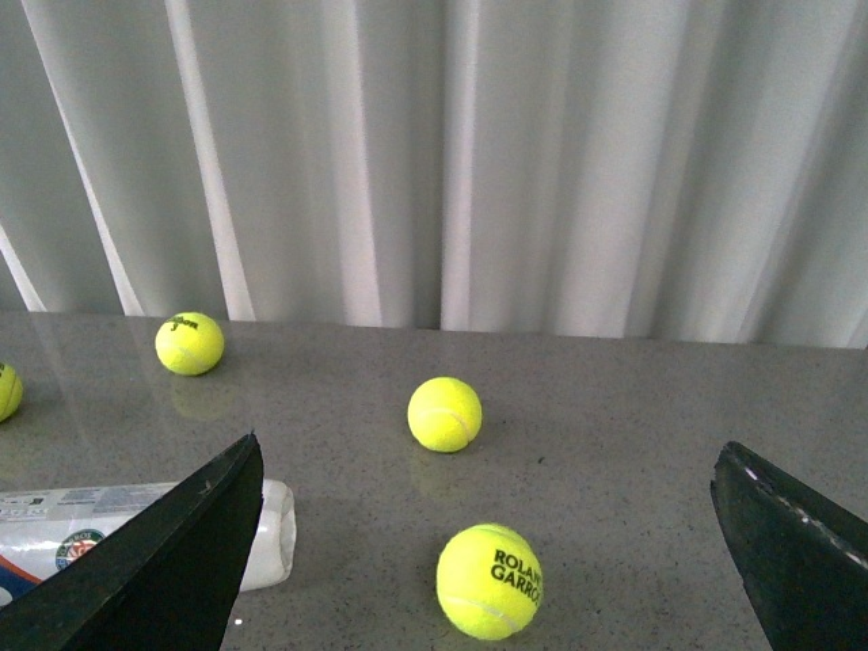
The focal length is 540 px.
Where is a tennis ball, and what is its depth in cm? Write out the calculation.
Pixel: (490, 573)
Edges: (437, 581), (541, 581)
Apparent span = 541 − 437 = 104 px
Real span ≈ 6.5 cm
Depth = focal length × real span ÷ apparent span = 540 × 6.5 ÷ 104 = 33.8 cm
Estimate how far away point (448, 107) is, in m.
0.57
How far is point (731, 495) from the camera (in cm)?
9.4
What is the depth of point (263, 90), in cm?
57.6
